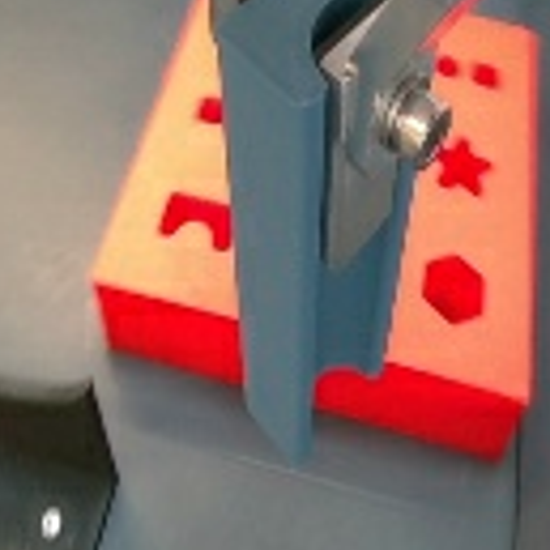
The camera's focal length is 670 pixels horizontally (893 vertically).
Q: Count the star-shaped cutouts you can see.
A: There is one star-shaped cutout.
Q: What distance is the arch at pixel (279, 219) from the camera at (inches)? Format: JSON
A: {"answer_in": 5.6}
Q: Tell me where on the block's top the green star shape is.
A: The star shape is red, not green, and it is on the right side of the block's top.
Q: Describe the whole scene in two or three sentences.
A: A blue-grey gripper part with a metal plate and a shiny bolt is in front of a bright red and orange block. The block has several shaped cutouts in its top and rests on a grey surface. A dark object with a small bright spot is in the lower left corner.
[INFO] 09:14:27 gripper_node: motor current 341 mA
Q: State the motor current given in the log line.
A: 341 mA
